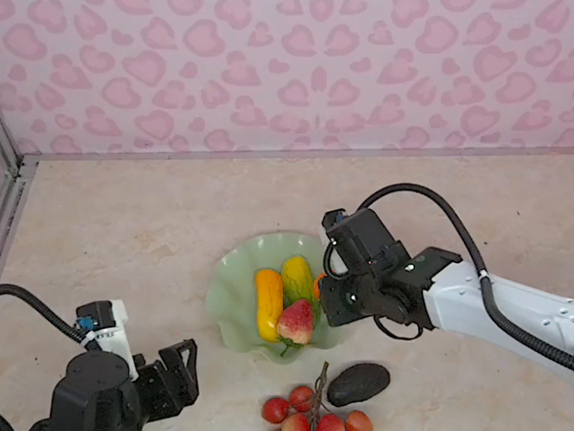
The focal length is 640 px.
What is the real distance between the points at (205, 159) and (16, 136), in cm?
36.7
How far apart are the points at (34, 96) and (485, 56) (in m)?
0.804
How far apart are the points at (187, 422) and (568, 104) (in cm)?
87.7
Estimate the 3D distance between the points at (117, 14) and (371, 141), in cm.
51.8
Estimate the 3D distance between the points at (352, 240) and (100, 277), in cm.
50.6
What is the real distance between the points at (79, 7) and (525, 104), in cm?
80.1
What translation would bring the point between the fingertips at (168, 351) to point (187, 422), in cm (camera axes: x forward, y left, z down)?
11.0, -0.6, 12.4
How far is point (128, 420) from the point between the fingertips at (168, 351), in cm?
18.5
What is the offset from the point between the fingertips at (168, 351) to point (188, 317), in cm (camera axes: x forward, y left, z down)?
22.0, 0.9, -0.5
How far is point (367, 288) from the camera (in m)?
0.761
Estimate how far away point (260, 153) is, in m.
1.256
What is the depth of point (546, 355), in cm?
47.4
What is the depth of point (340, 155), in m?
1.244
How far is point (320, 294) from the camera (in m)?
0.839
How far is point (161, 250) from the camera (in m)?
1.097
